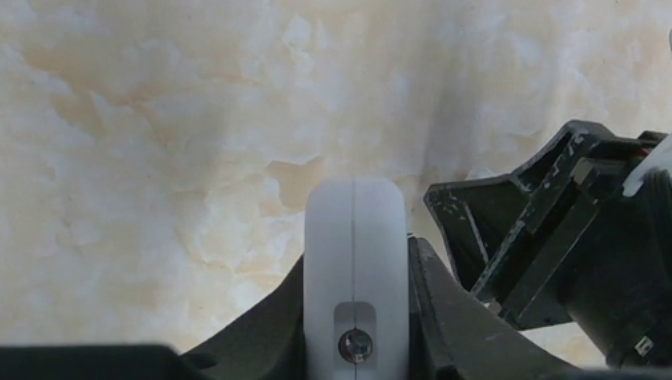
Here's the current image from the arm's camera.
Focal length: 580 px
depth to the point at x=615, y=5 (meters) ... 0.37
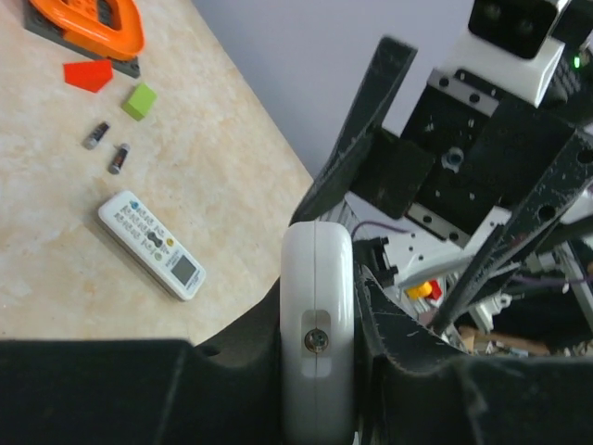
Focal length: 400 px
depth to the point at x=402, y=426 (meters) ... 0.06
